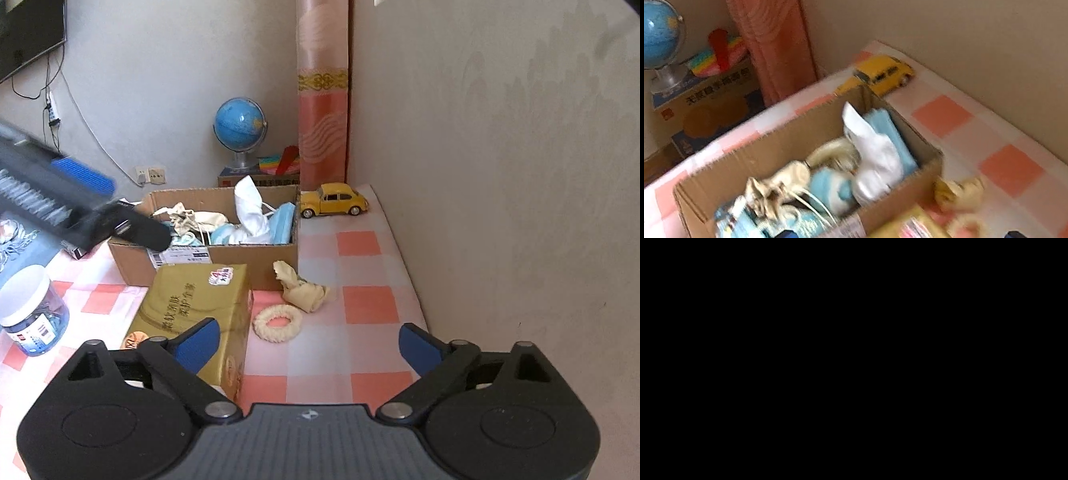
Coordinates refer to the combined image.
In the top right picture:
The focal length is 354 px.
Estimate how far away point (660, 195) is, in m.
0.373
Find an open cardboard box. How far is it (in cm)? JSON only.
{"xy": [753, 145], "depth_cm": 33.1}
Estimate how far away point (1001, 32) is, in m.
0.357
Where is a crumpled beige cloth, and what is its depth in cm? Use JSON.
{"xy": [960, 193], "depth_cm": 29.7}
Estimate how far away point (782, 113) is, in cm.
46.3
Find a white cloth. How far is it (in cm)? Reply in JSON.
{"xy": [879, 151], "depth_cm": 28.4}
